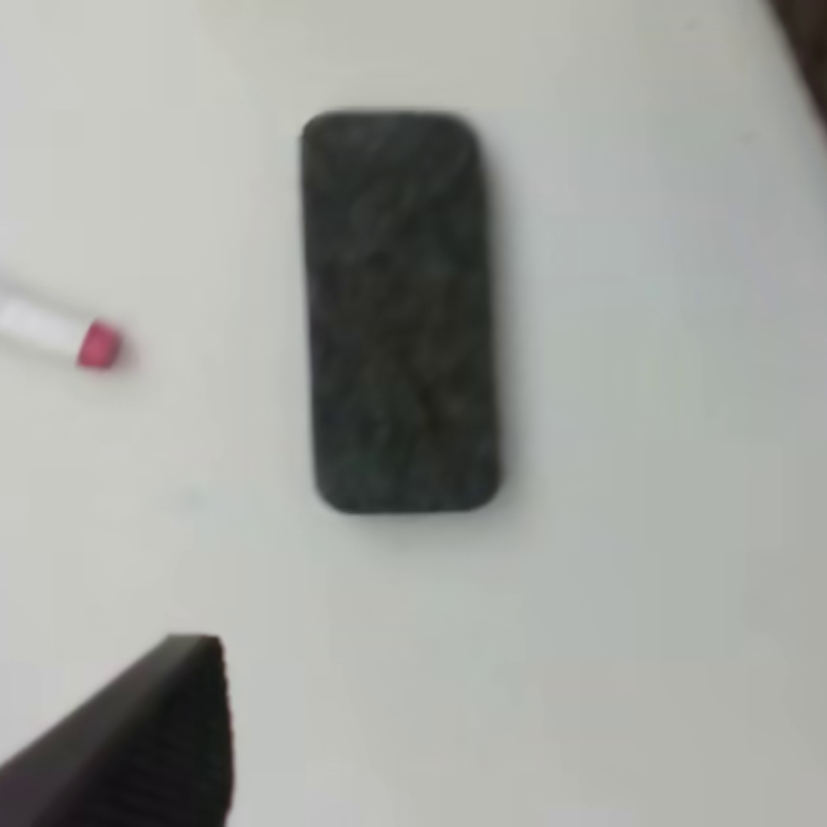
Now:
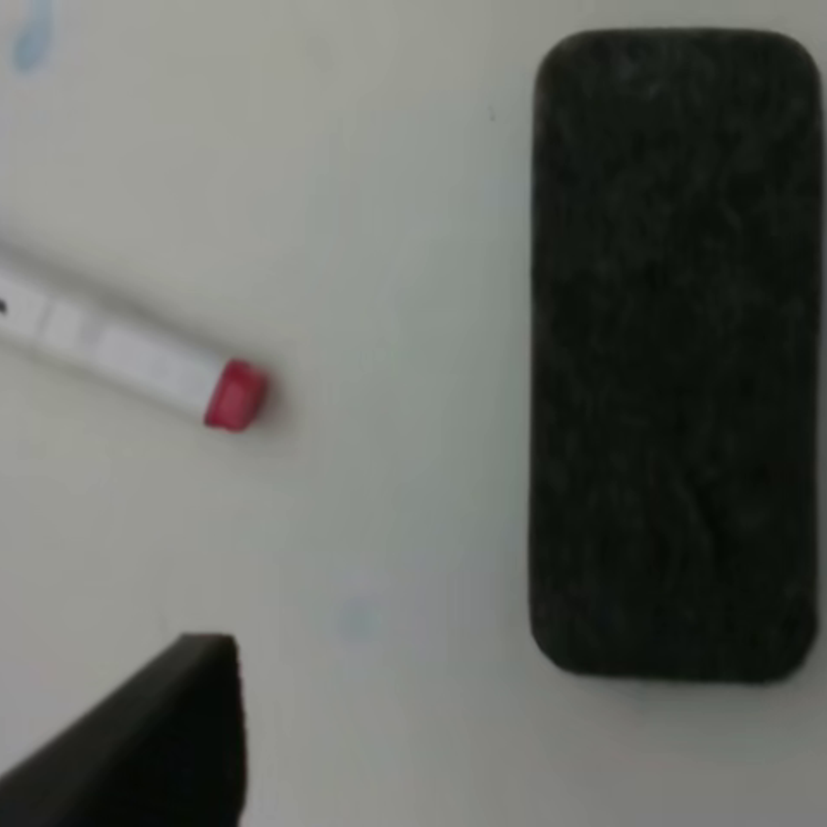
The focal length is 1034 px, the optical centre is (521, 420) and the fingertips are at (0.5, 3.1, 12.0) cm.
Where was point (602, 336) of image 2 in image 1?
[351, 298]
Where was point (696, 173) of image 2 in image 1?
[406, 195]
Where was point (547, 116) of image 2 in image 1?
[308, 161]
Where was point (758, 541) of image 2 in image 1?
[460, 421]
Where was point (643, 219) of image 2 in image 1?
[373, 224]
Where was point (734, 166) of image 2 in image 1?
[430, 191]
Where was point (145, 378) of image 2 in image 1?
[33, 335]
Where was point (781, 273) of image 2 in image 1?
[464, 254]
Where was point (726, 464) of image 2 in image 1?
[437, 374]
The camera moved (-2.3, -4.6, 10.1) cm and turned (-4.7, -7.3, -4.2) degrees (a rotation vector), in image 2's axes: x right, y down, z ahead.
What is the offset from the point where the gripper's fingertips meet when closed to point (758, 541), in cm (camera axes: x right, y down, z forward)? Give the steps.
Match in image 1: (460, 421)
Lens distortion: small
Without the rotation = (460, 421) rotated by (4.7, 7.3, 4.2) degrees = (595, 336)
Disparity in y = 336 − 541 = -205 px
Pixels from centre = 336 − 420 = -84 px
Depth = (focal length × move down − pixels from centre × move ahead) ÷ disparity = (1034 × (-4.6) − (-84) × 10.1) ÷ (-205) = (-4756.4 − (-848.4)) ÷ (-205) = -3908 ÷ (-205) = 19.1 cm
Right of the camera = (x − centre x) × depth ÷ focal length = (758 − 521) × 19.1 ÷ 1034 = 4.4 cm
Down from the camera = (y − centre y) × depth ÷ focal length = (541 − 420) × 19.1 ÷ 1034 = 2.2 cm
Offset = (right, down, depth) − fingertips = (4.4, 2.2, 19.1) − (0.5, 3.1, 12.0) = (3.9, -0.9, 7.1) cm
Between the fingers? no
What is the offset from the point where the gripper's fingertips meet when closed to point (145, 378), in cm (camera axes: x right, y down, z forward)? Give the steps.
Match in image 1: (33, 335)
Lens distortion: small
Without the rotation = (33, 335) rotated by (4.7, 7.3, 4.2) degrees = (191, 226)
Disparity in y = 226 − 378 = -152 px
Pixels from centre = 226 − 420 = -194 px
Depth = (focal length × move down − pixels from centre × move ahead) ÷ disparity = (1034 × (-4.6) − (-194) × 10.1) ÷ (-152) = (-4756.4 − (-1959.4)) ÷ (-152) = -2797 ÷ (-152) = 18.4 cm
Right of the camera = (x − centre x) × depth ÷ focal length = (145 − 521) × 18.4 ÷ 1034 = -6.7 cm
Down from the camera = (y − centre y) × depth ÷ focal length = (378 − 420) × 18.4 ÷ 1034 = -0.7 cm
Offset = (right, down, depth) − fingertips = (-6.7, -0.7, 18.4) − (0.5, 3.1, 12.0) = (-7.2, -3.8, 6.4) cm
Between the fingers? no
